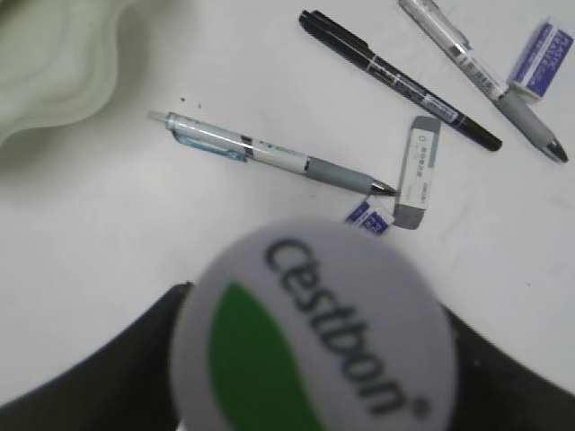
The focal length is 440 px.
Question: From the point at (43, 321), how far is the point at (508, 127) (centimeters)?
Answer: 28.9

Question: Estimate the distance between the camera and the point at (305, 127). Give it in centimeters.
Answer: 26.0

Question: How far into the scene is the point at (43, 321), counting from the camera (centimeters)?
Answer: 24.4

Question: In this picture, how far from the camera is the point at (428, 57) (centimeters)?
Answer: 26.7

Question: Is distance camera to the point at (508, 127) smaller than 20 cm?
Answer: No

Question: Range to the point at (193, 171) (centimeters)?
Answer: 25.4

Question: I want to know how far the point at (497, 67) is from the camera. Give it in centimeters.
Answer: 26.9

Question: Find the distance between the point at (63, 14) and the camera. Give it in centimeters.
Answer: 25.4

